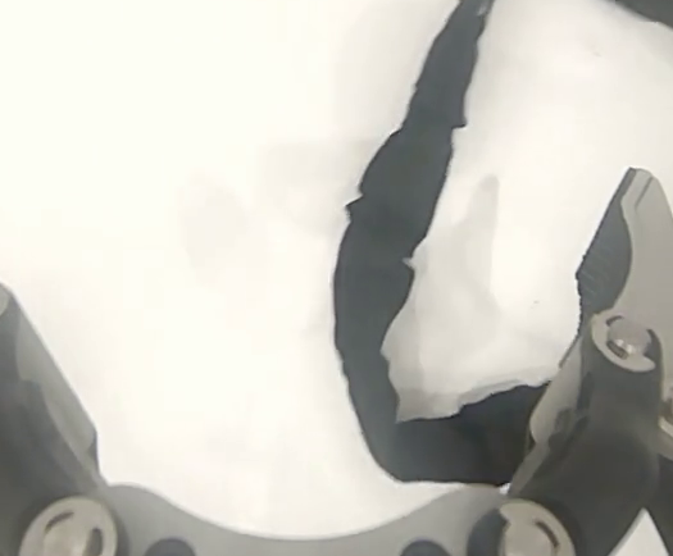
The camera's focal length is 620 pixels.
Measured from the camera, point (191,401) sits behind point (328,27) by 0.042 metres.
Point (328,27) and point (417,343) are 0.141 metres apart.
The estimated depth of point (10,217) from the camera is 0.297 metres.
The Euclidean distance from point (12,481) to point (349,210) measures 0.186 metres.
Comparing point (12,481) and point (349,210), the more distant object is point (349,210).
